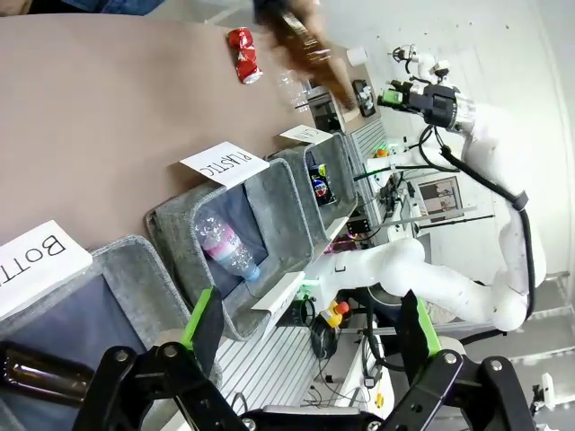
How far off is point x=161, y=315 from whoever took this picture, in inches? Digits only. 15.7
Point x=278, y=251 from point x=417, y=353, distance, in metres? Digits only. 0.593
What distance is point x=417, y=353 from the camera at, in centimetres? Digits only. 10.7
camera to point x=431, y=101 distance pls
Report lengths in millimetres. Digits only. 617
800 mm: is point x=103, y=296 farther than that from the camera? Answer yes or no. no
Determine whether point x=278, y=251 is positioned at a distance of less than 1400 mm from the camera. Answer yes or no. yes
